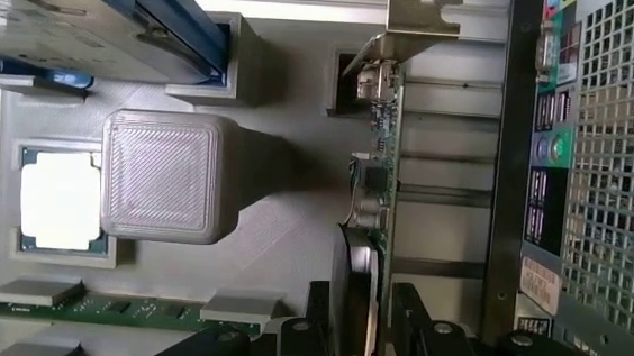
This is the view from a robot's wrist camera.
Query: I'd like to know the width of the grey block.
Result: 3.0cm
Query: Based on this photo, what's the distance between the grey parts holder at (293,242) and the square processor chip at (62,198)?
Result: 12.3cm
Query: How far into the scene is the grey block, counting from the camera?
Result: 9.5cm
